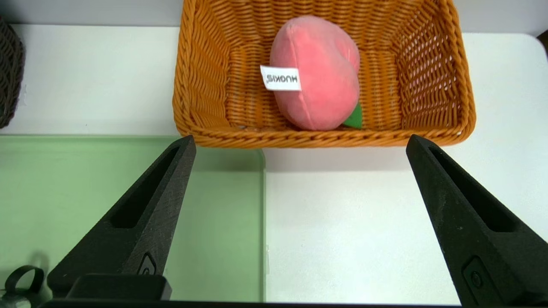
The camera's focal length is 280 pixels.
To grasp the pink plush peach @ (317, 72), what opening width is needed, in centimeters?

9.7 centimeters

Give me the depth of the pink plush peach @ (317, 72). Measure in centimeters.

24.7 centimeters

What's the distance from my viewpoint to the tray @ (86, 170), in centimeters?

33.0 centimeters

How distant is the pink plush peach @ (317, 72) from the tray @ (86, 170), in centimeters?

29.1 centimeters

